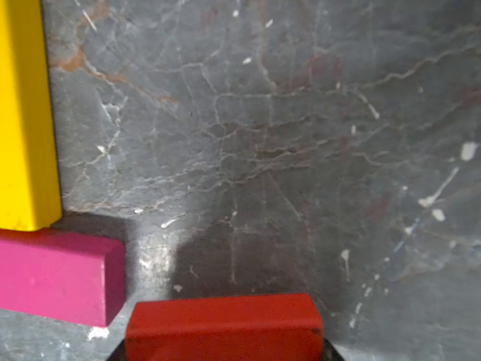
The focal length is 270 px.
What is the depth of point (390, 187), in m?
0.09
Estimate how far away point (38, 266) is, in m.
0.10
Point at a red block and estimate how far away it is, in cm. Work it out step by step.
Location: (211, 351)
Opposite edges: (127, 358), (322, 345)
Size in the image = sqrt((322 - 127)**2 + (358 - 345)**2) = 195 px
Actual size ~ 6.0 cm
Distance = focal length * actual size / size in the image = 270 * 6.0 / 195 = 8.3 cm
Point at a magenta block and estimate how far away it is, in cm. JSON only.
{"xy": [52, 273], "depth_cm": 9.5}
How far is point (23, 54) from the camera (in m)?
0.08
